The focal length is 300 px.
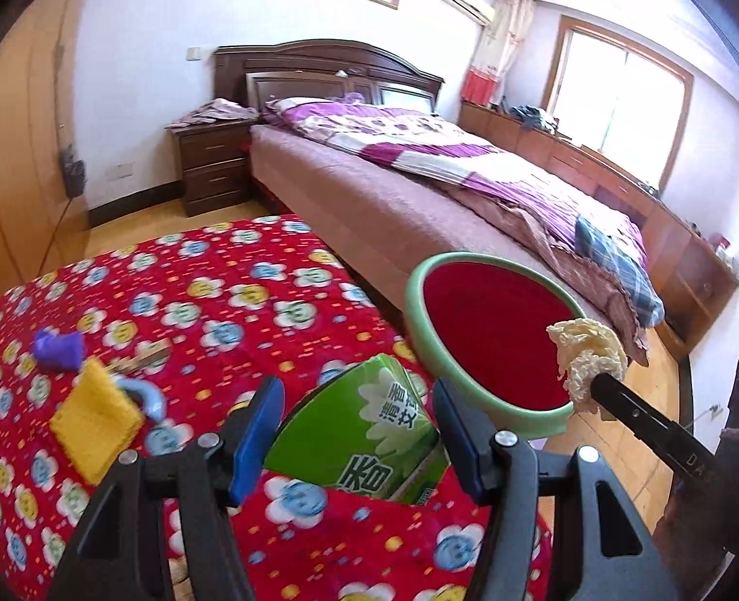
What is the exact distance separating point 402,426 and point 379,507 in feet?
0.38

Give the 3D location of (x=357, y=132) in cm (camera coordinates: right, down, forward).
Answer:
(-5.5, -81.9, 129.1)

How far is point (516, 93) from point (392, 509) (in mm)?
3740

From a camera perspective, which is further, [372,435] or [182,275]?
[182,275]

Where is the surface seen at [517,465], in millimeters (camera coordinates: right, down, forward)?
(39, 43, 63)

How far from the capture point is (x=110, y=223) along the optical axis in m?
1.27

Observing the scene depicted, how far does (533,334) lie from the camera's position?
386 millimetres

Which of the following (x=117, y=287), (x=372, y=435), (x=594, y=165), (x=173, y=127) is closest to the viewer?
(x=372, y=435)

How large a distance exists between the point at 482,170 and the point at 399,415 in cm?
132.3

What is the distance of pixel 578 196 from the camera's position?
1.37m

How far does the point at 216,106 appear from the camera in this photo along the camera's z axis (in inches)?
49.08

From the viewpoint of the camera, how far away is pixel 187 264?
0.31m

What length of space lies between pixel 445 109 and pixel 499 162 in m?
1.73

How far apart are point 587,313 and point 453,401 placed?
0.66m

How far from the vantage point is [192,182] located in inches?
51.80

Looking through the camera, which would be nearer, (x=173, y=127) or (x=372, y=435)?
(x=372, y=435)

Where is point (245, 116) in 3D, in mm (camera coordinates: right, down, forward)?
(-686, -1036, 1330)

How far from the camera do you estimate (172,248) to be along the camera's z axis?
32.6 cm

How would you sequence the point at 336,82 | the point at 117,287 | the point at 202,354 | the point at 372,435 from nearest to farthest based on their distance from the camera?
1. the point at 372,435
2. the point at 202,354
3. the point at 117,287
4. the point at 336,82

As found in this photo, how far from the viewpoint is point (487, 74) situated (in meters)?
2.37

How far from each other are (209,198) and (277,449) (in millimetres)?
1736

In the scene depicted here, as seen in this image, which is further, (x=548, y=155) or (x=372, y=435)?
(x=548, y=155)

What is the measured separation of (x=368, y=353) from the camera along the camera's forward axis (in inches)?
9.97
